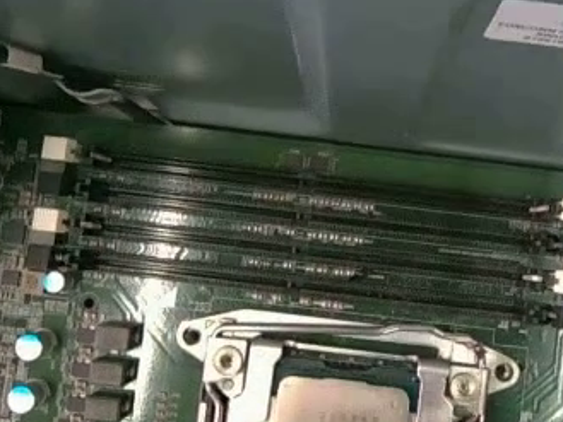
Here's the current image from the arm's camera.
Estimate the distance that separates the point at (327, 149) and the thin square metal cpu cover seen at (221, 378).
Answer:
7.5 centimetres
Find the distance between the thin square metal cpu cover seen at (221, 378) and the camera.
Answer:
20.1 centimetres
From the camera, how far is the point at (361, 139)?
Answer:
20.0 centimetres
which one is more distant the point at (173, 82) or the point at (317, 48)
Answer:
the point at (173, 82)
Say the depth of the point at (454, 313).
Answer:
20.0 centimetres
distance from camera to the point at (327, 149)?
Answer:
20.8 centimetres
27 centimetres: is the point at (41, 421) farther than that from the camera?
Answer:
no
Report the depth value at the point at (361, 339).
Answer:
20.1 centimetres
